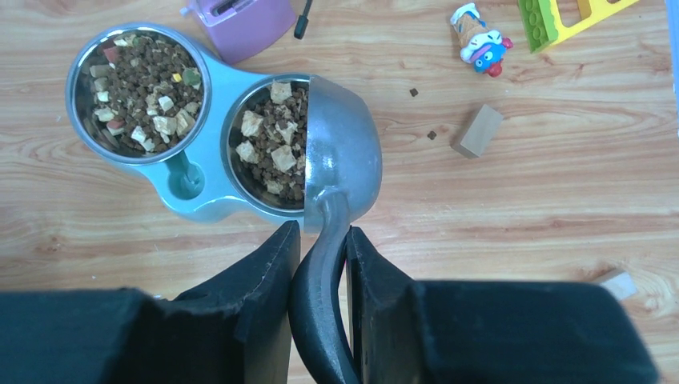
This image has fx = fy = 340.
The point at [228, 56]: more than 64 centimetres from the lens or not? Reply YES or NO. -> NO
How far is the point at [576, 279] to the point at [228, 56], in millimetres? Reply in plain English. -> The segment joining the point at [576, 279] and the point at [228, 56] has a length of 440 millimetres.
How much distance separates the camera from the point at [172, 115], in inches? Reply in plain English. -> The distance from the camera to the point at [172, 115] is 12.7 inches.
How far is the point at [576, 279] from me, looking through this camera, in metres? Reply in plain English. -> The estimated depth of the point at [576, 279] from the camera is 0.367 metres.
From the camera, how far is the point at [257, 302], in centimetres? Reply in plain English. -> The point at [257, 302] is at a depth of 7.3 centimetres.
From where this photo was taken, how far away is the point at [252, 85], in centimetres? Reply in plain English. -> Relative to the camera, the point at [252, 85] sits at a depth of 31.6 centimetres.
